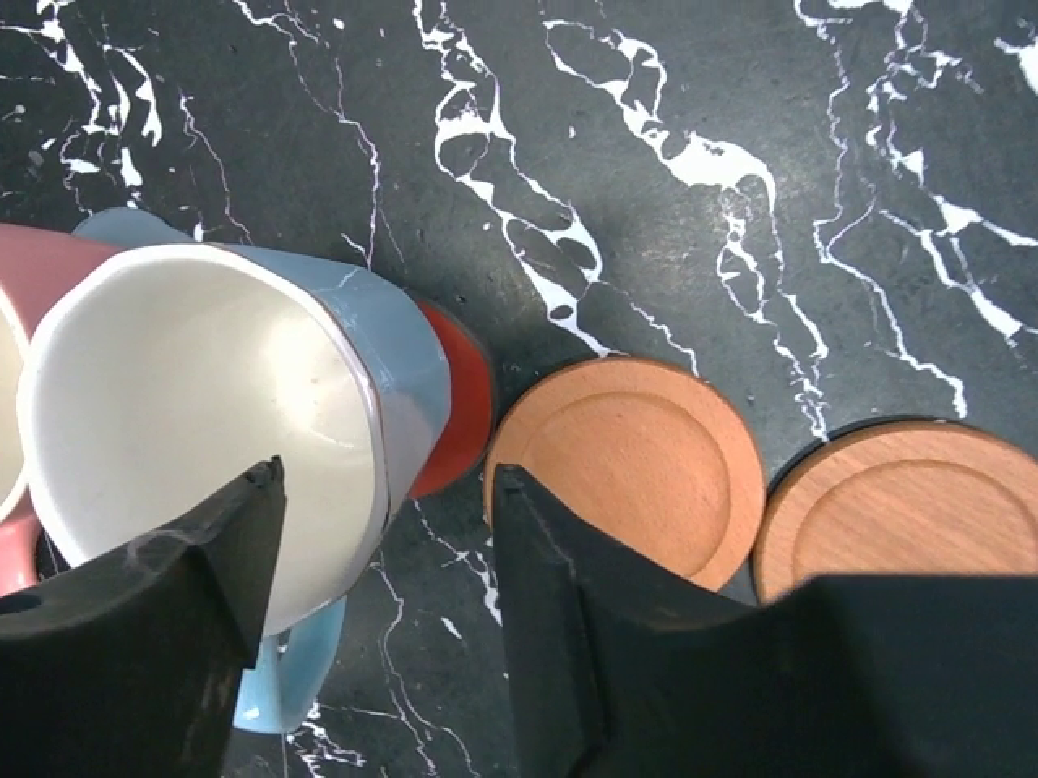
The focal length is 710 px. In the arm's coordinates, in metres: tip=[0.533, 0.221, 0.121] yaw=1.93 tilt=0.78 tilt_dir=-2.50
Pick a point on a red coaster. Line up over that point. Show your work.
Red coaster: at (463, 438)
Spot straight below the gripper: (466, 411)
Gap right in the image ≈ -0.001 m
Gap up in the image ≈ -0.009 m
Image right, in the arm's axes = (cos(yaw), sin(yaw)) = (cos(1.93), sin(1.93)) = (-0.352, 0.936)
Image up, in the arm's axes = (-sin(yaw), cos(yaw)) = (-0.936, -0.352)
Move = gap right × image right + gap up × image up = -0.001 × (-0.352, 0.936) + (-0.009) × (-0.936, -0.352) = (0.009, 0.002) m
Goal = tip + move = (0.533, 0.221) + (0.009, 0.002) = (0.542, 0.223) m
Length of the move = √(0.009² + 0.002²) = 0.009 m
Lined up already (within 0.02 m)? 0.009 < 0.02, so yes
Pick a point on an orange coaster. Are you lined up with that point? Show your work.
Orange coaster: at (626, 433)
Spot straight below the gripper: (466, 411)
Gap right in the image ≈ 0.053 m
Gap up in the image ≈ -0.005 m
Image right, in the arm's axes = (cos(yaw), sin(yaw)) = (cos(1.93), sin(1.93)) = (-0.352, 0.936)
Image up, in the arm's axes = (-sin(yaw), cos(yaw)) = (-0.936, -0.352)
Move = gap right × image right + gap up × image up = 0.053 × (-0.352, 0.936) + (-0.005) × (-0.936, -0.352) = (-0.014, 0.051) m
Goal = tip + move = (0.533, 0.221) + (-0.014, 0.051) = (0.519, 0.272) m
Length of the move = √((-0.014)² + 0.051²) = 0.053 m
Lined up (within 0.02 m)? 0.053 ≥ 0.02, so no
